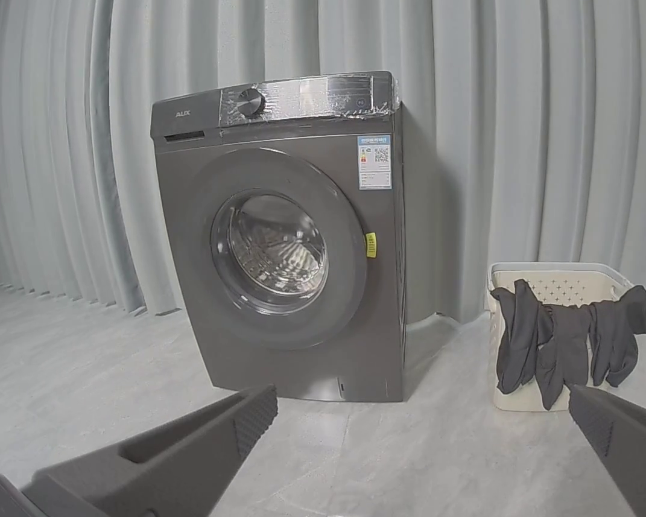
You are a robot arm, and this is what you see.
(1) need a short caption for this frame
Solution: Front-load washer beside a laundry basket
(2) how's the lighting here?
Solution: Bright, fairly even, slightly washed out
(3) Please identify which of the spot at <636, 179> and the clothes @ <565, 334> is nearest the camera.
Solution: The clothes @ <565, 334>
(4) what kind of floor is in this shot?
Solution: It's a smooth, light grey floor with a faint marbled look.
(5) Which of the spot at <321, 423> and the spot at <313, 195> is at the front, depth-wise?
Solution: The spot at <313, 195>
